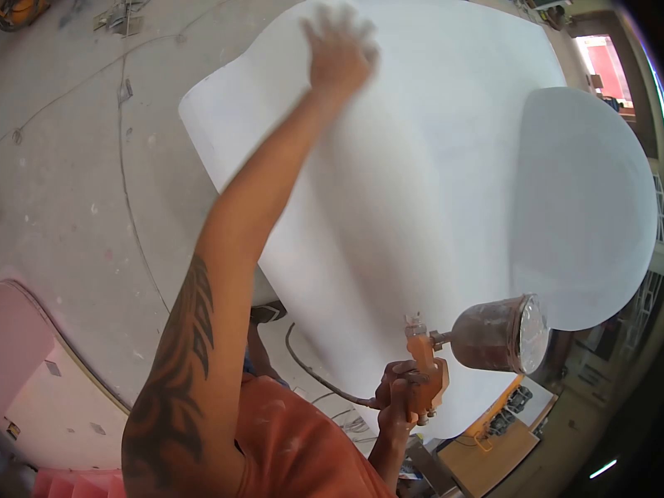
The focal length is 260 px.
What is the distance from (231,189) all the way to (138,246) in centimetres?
103.5

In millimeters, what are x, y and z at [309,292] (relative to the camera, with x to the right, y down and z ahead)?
(-51, 100, 582)

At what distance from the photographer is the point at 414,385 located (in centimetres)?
26.4

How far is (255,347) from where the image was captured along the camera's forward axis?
2.971 ft

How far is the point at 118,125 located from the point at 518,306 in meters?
1.401

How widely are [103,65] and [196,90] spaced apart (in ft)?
3.272

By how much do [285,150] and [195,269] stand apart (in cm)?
17.2

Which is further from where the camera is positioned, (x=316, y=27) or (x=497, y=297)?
(x=497, y=297)

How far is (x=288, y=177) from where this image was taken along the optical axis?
300mm

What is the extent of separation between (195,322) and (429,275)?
400 millimetres

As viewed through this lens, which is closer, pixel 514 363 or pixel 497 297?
pixel 514 363

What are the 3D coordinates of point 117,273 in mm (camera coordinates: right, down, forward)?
(-1020, 135, 898)

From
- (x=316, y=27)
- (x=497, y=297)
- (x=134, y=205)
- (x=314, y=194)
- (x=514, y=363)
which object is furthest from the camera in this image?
(x=134, y=205)

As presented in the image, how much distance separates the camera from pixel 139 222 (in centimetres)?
90.8

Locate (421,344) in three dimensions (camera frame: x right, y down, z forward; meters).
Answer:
(0.103, 0.107, 0.261)

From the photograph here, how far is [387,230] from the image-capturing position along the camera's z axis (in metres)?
0.433

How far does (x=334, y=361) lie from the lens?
670 mm

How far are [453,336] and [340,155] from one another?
31.5 cm

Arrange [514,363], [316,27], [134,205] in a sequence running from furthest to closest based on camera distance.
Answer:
[134,205]
[316,27]
[514,363]

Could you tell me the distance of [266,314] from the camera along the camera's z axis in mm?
1198

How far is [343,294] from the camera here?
0.542m

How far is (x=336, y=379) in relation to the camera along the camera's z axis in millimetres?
719
